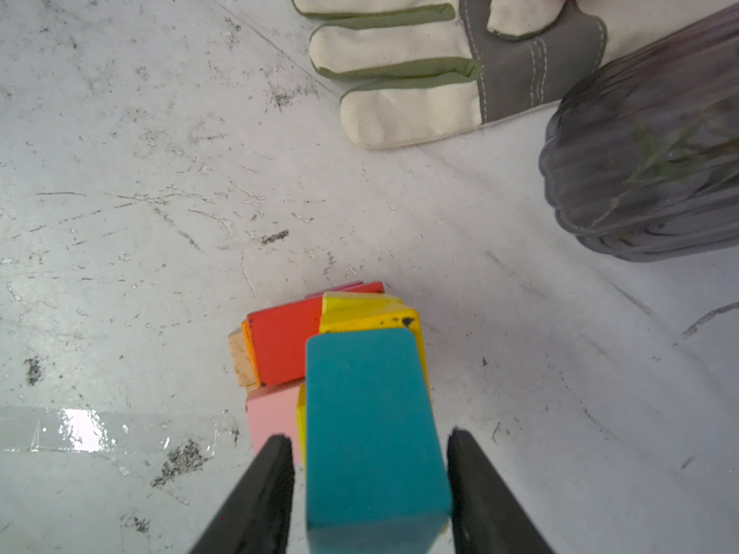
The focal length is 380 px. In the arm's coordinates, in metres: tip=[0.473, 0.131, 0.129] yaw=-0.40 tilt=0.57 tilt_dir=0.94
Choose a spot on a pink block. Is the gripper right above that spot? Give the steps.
Pink block: at (270, 402)
Going straight down, the gripper lands at: (361, 451)
Error right in the picture ~ -0.028 m
Error up in the picture ~ -0.009 m (measured in the arm's xy plane; from this camera angle, the point appears above the landing spot)
Picture right, in the arm's axes = (cos(yaw), sin(yaw)) = (cos(-0.40), sin(-0.40)) = (0.921, -0.389)
Picture up, in the arm's axes = (-sin(yaw), cos(yaw)) = (0.389, 0.921)
Move = error right * picture right + error up * picture up = -0.028 * (0.921, -0.389) + (-0.009) * (0.389, 0.921) = (-0.029, 0.003) m
New position = tip + move = (0.473, 0.131) + (-0.029, 0.003) = (0.444, 0.134) m
Distance to move = sqrt((-0.029)**2 + 0.003**2) = 0.029 m
Lined up (within 0.02 m)? 0.029 >= 0.02, so no
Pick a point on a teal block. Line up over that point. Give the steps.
Teal block: at (378, 486)
Going straight down, the gripper lands at: (361, 451)
Error right in the picture ~ 0.001 m
Error up in the picture ~ 0.001 m
Picture right, in the arm's axes = (cos(yaw), sin(yaw)) = (cos(-0.40), sin(-0.40)) = (0.921, -0.389)
Picture up, in the arm's axes = (-sin(yaw), cos(yaw)) = (0.389, 0.921)
Move = error right * picture right + error up * picture up = 0.001 * (0.921, -0.389) + 0.001 * (0.389, 0.921) = (0.001, 0.001) m
New position = tip + move = (0.473, 0.131) + (0.001, 0.001) = (0.474, 0.132) m
Distance to move = sqrt(0.001**2 + 0.001**2) = 0.001 m
Already lined up (within 0.02 m)? 0.001 < 0.02, so yes
